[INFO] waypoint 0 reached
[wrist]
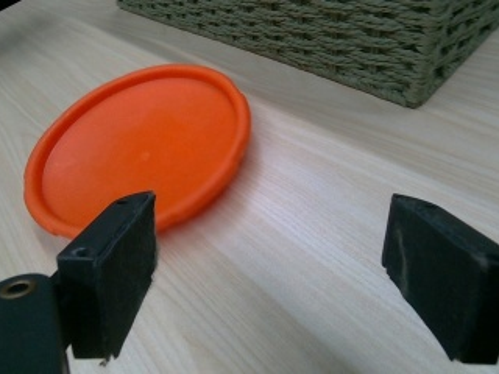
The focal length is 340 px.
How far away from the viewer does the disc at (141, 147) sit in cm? About 23.0 cm.
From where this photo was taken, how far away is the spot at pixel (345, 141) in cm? About 20.5 cm.
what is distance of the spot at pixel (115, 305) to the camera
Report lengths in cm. About 6.8 cm.
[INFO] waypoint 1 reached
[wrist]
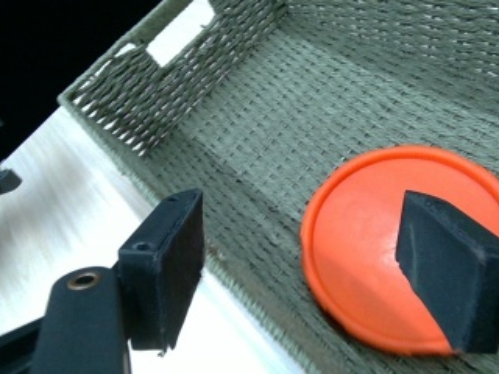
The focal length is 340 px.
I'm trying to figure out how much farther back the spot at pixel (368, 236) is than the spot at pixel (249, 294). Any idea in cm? About 8.3 cm.
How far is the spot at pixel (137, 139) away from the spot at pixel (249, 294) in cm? About 26.1 cm.
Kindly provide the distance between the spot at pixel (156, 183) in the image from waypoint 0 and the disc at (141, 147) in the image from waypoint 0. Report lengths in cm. About 3.6 cm.
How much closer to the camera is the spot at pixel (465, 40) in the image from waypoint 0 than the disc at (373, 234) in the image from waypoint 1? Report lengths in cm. 3.8 cm.
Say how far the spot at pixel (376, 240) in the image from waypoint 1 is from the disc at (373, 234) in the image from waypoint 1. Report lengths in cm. About 0.5 cm.
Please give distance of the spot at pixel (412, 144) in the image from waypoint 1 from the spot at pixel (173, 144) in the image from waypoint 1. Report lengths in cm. About 24.9 cm.
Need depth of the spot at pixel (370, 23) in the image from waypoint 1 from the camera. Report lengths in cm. About 32.1 cm.
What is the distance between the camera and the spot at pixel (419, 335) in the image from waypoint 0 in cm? About 13.6 cm.
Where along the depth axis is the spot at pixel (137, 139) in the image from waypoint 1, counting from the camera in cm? About 37.2 cm.
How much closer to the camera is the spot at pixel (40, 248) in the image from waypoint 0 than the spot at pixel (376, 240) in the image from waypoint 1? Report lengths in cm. 4.4 cm.
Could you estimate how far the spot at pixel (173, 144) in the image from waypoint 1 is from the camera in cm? About 39.0 cm.
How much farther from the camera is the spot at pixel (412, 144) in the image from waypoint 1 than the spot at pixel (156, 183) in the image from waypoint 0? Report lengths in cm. 7.3 cm.
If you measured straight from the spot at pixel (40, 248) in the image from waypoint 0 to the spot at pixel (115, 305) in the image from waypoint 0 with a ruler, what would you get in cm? About 16.7 cm.
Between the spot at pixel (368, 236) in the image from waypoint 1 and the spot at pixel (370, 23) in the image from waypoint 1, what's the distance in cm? About 21.1 cm.
